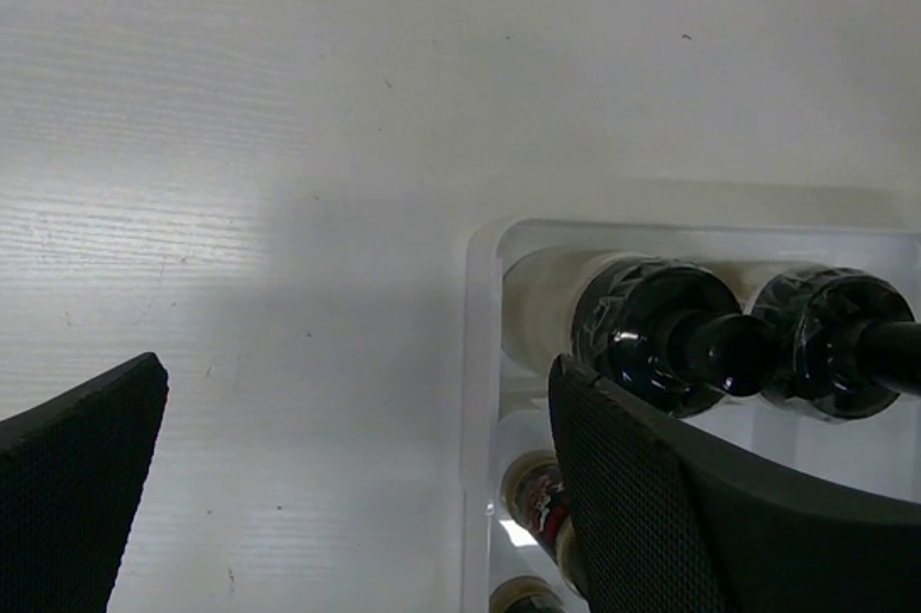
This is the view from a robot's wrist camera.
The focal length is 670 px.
Along the gripper's pointing direction, the short dark bottle located at (847, 332) lies ahead of the fingertips by 5 cm.
Measured left/right from the fingertips, the short dark bottle located at (847, 332) sits 17 cm right.
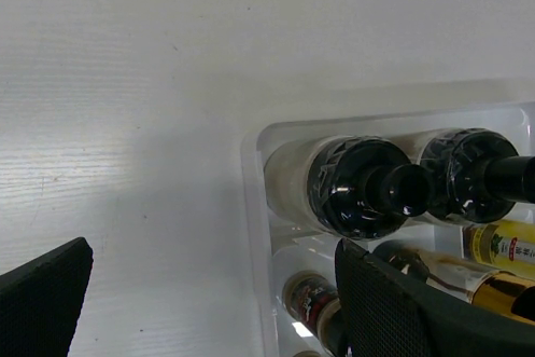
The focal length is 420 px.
Along the gripper's pointing direction, the black cap located at (515, 179) lies ahead of the fingertips by 6 cm.
Measured left/right from the fingertips, the black cap located at (515, 179) sits 15 cm right.
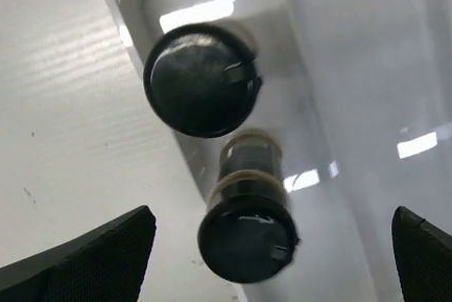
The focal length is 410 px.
Along the gripper's pointing direction, the black cap located at (201, 83) lies ahead of the fingertips by 3 cm.
